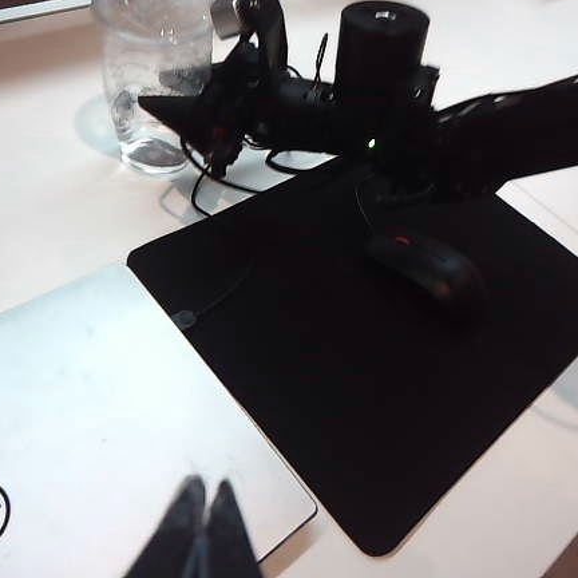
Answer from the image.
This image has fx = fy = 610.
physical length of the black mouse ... 4 inches
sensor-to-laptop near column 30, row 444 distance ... 14 inches
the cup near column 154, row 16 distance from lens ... 18 inches
